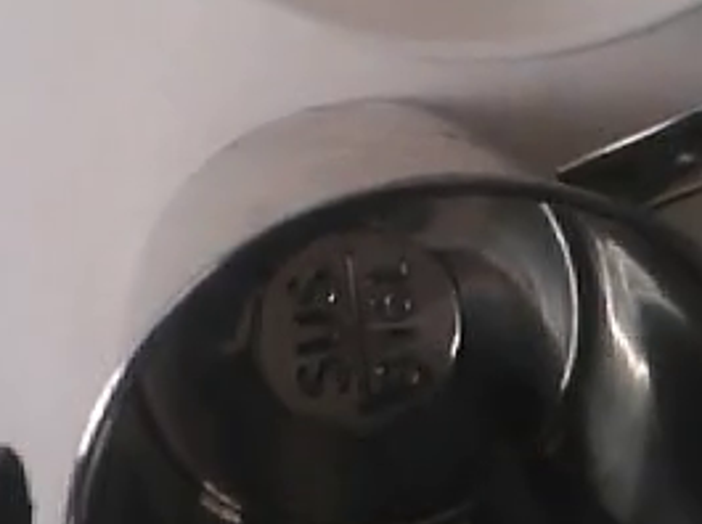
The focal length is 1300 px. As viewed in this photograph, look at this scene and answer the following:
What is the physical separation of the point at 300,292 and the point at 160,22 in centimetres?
4.8

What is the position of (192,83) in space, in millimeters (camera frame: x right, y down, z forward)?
(-25, -28, 204)

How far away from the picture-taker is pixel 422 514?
203 millimetres

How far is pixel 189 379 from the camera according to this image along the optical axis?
19.7 cm

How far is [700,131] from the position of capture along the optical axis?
0.205 meters

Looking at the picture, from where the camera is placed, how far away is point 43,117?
0.661 ft

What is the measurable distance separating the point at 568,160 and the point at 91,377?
3.34 inches

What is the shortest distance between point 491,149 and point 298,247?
0.109 feet

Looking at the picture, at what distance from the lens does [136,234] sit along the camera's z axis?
20.7cm

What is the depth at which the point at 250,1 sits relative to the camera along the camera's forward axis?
20.2cm

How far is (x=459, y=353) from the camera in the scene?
0.205 metres

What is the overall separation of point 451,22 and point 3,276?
83 mm

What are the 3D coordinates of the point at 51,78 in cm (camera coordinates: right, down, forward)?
(-4.7, -2.9, 20.0)

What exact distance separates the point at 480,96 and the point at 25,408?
0.089 metres

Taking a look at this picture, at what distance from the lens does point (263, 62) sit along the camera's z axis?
20.4 centimetres

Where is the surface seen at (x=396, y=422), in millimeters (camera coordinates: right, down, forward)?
(7, 25, 205)

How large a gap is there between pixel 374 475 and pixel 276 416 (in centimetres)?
1.7

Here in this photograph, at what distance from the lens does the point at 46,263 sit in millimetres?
206
